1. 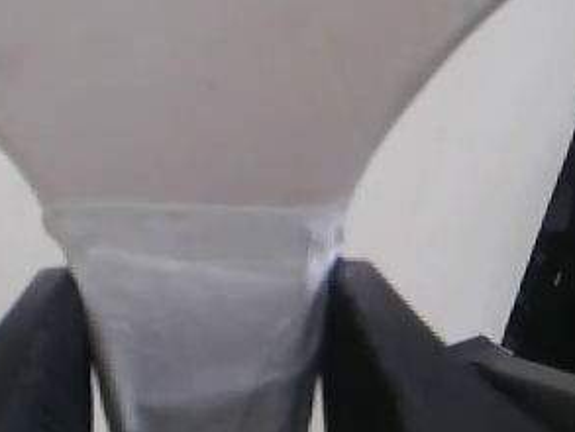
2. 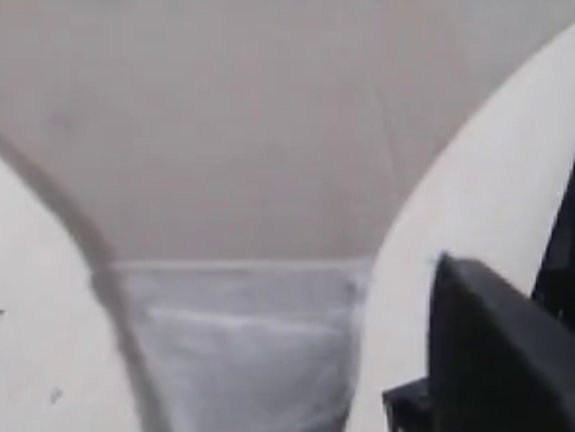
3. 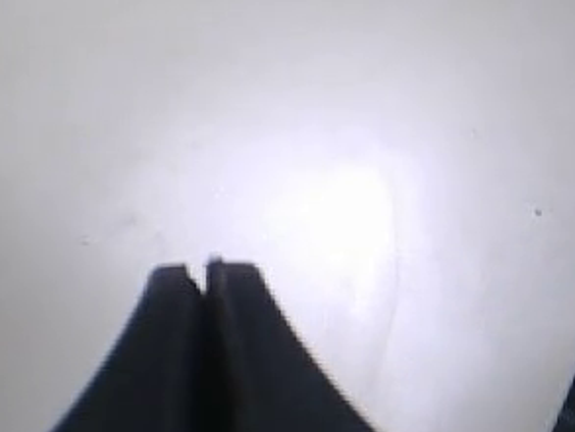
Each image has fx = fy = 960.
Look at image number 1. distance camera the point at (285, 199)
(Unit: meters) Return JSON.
{"value_m": 0.099}
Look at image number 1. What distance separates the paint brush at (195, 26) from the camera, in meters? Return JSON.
{"value_m": 0.093}
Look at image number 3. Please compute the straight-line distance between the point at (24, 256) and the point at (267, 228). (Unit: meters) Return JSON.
{"value_m": 0.113}
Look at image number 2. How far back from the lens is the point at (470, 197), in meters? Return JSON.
{"value_m": 0.442}
